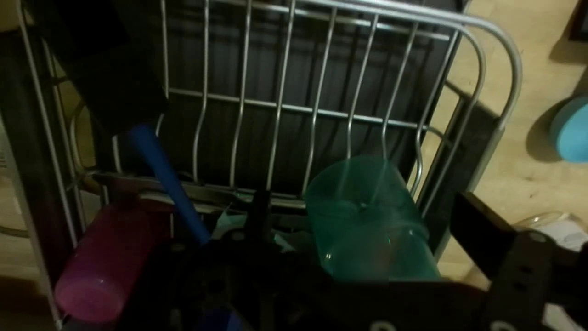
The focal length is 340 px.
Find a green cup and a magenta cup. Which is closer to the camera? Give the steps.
Green cup: at (367, 225), depth ≈ 23.3 cm
Magenta cup: at (94, 291), depth ≈ 26.7 cm
Compare the depths: 23.3 < 26.7
Closer to the camera: green cup
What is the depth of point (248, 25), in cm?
24.7
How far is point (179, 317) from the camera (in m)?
0.084
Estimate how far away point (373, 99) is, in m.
0.300
